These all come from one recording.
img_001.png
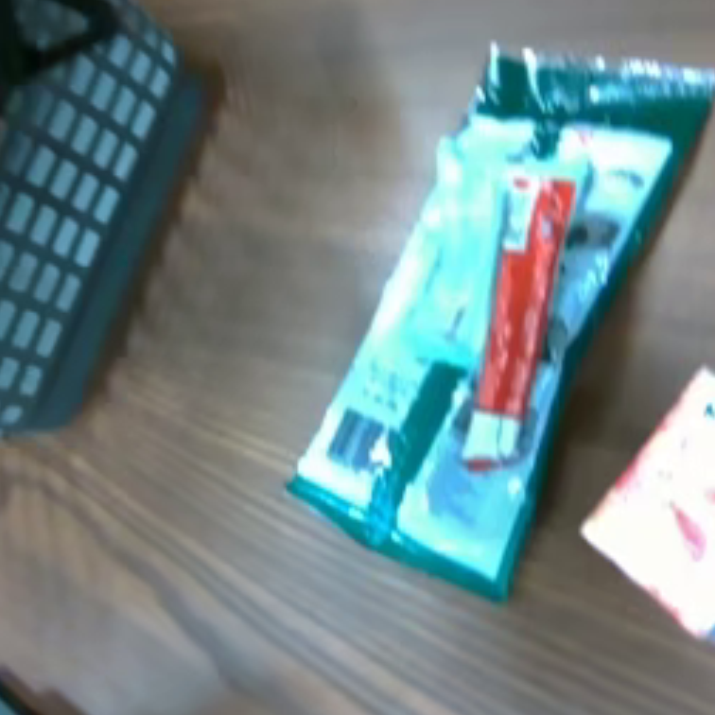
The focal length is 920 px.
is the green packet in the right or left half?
Right
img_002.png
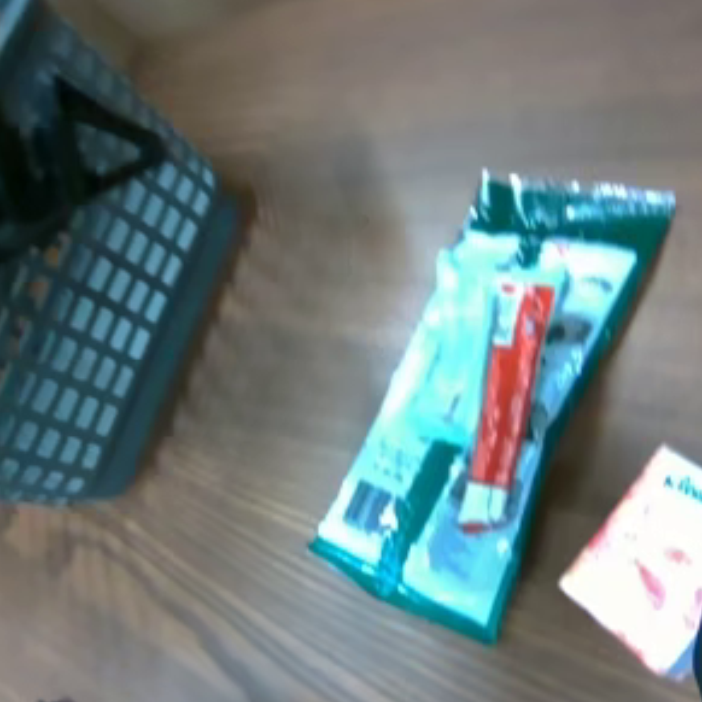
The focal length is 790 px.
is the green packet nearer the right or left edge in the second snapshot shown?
Right
